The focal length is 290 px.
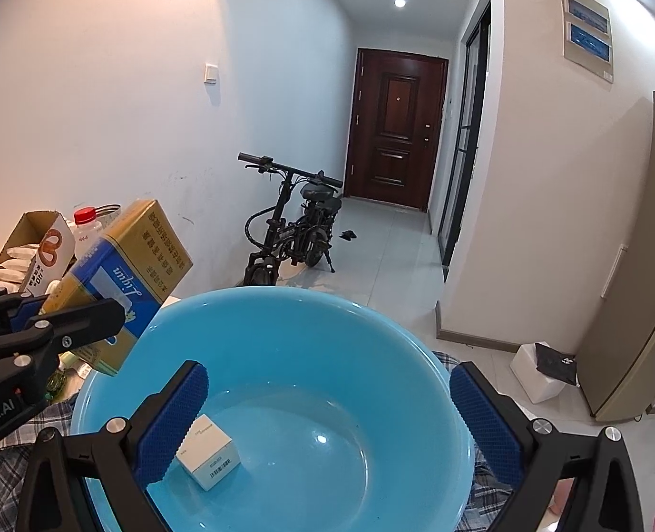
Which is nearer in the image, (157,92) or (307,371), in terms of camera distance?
(307,371)

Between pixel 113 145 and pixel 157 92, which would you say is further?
pixel 157 92

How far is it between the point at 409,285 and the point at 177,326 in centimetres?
194.1

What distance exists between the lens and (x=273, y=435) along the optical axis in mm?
263

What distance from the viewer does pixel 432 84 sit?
302.1cm

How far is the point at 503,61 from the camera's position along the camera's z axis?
2.824 feet

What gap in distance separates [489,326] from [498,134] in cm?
99.4

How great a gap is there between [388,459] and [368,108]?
12.869 feet

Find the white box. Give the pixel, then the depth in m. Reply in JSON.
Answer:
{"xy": [208, 452], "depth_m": 0.194}

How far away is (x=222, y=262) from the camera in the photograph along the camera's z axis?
1.552 meters

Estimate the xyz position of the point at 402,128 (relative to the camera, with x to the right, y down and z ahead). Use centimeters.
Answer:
(96.4, -178.3, 339.4)

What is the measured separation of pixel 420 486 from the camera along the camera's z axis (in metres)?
0.161

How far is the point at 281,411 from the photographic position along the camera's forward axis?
0.289 meters

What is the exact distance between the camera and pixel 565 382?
96.2cm

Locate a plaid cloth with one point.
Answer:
(472, 528)

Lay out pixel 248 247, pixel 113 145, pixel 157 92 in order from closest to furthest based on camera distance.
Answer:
1. pixel 113 145
2. pixel 157 92
3. pixel 248 247

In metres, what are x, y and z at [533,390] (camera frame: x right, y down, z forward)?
(1.016, 0.601, 1.075)

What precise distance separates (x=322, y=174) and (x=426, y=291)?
1.183 m

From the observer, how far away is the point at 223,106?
46.97 inches
